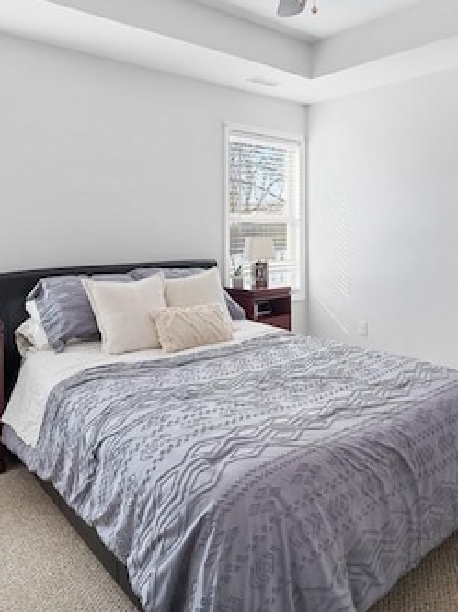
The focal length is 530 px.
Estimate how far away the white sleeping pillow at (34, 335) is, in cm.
305.9
